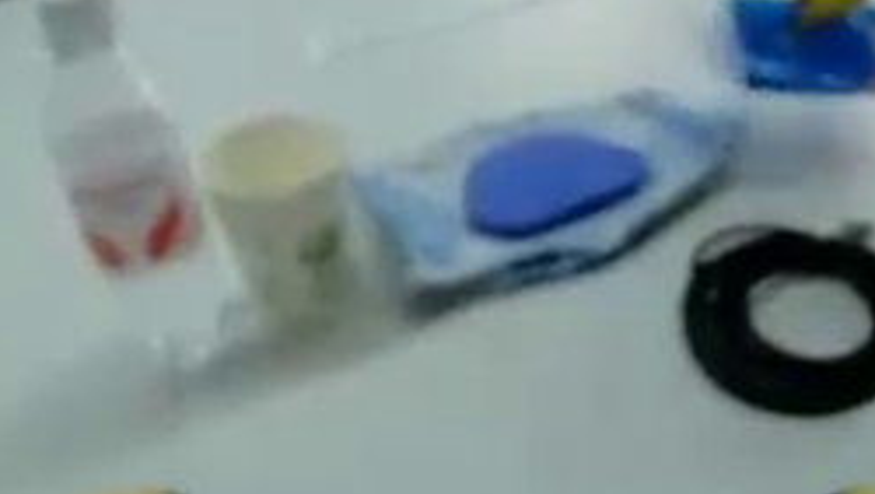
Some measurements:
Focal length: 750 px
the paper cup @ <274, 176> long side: 3.7 inches
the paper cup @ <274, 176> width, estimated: 2.2 inches
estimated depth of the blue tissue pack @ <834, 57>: 16.2 inches
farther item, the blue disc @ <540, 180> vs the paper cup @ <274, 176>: The blue disc
